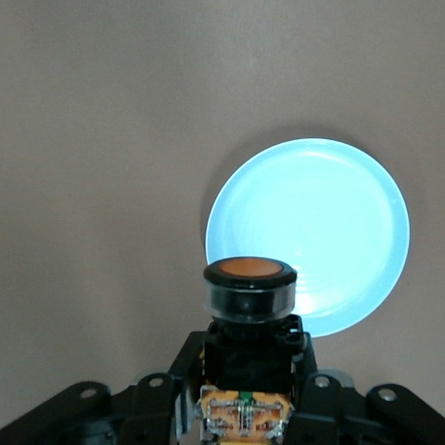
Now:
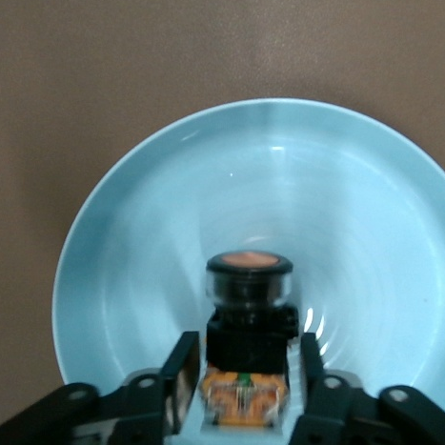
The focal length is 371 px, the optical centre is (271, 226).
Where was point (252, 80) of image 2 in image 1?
[289, 125]
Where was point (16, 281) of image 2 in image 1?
[175, 232]
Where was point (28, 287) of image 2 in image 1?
[180, 235]
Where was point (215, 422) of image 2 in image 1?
moved
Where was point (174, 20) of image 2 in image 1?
[251, 98]
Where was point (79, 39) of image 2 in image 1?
[205, 110]
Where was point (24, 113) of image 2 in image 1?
[178, 148]
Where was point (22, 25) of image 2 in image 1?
[177, 105]
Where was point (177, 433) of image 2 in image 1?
on the gripper
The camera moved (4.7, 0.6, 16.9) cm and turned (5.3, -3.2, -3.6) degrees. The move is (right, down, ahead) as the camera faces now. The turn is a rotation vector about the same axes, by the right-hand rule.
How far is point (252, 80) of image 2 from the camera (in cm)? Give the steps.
Match in image 1: (289, 125)
Lens distortion: small
Without the rotation = (289, 125) rotated by (-5.3, 3.2, 3.6) degrees = (314, 163)
Parallax in y = 163 - 80 = 83 px
Pixels from centre = 163 - 226 = -63 px
Depth = (focal length * move down - pixels from centre * move ahead) / parallax = (371 * 0.6 - (-63) * 16.9) / 83 = (222.6 - (-1064.7)) / 83 = 1287.3 / 83 = 15.5 cm
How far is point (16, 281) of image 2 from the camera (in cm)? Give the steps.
Match in image 1: (175, 232)
Lens distortion: small
Without the rotation = (175, 232) rotated by (-5.3, 3.2, 3.6) degrees = (195, 261)
Parallax in x = 195 - 16 = 179 px
Pixels from centre = 195 - 271 = -76 px
Depth = (focal length * move right - pixels from centre * move ahead) / parallax = (371 * 4.7 - (-76) * 16.9) / 179 = (1743.7 - (-1284.4)) / 179 = 3028.1 / 179 = 16.9 cm
